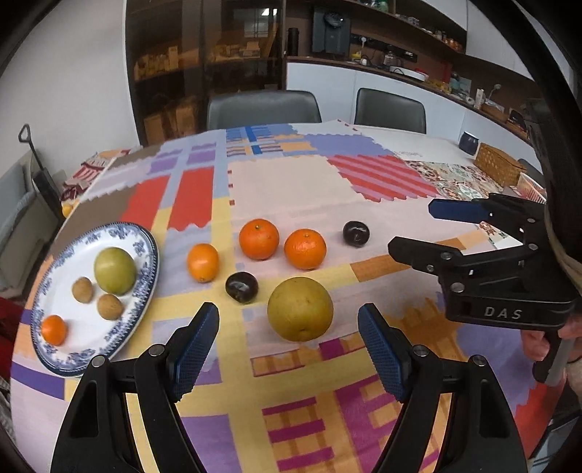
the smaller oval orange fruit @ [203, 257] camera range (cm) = 19.1
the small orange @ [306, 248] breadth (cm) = 3.9
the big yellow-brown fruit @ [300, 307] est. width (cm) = 4.6
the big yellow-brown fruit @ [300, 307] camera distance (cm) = 14.1
